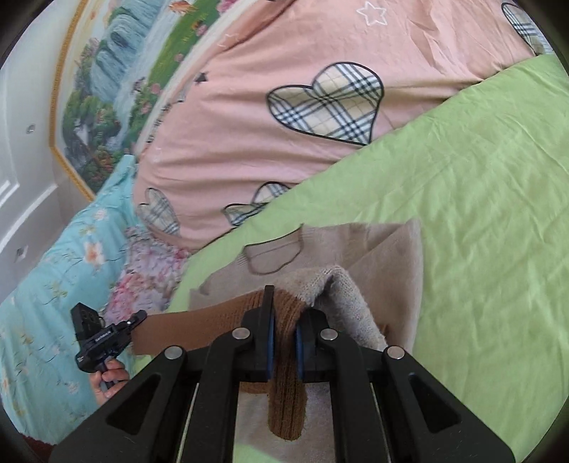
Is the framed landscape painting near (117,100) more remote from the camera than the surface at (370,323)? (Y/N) Y.
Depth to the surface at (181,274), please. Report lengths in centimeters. 69.6 centimeters.
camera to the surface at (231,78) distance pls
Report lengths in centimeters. 34.2 centimeters.
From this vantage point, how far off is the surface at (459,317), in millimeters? 127 millimeters.
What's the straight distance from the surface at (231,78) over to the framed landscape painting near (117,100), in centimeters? 73.9 centimeters.
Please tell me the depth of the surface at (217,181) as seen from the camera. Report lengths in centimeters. 47.9 centimeters.
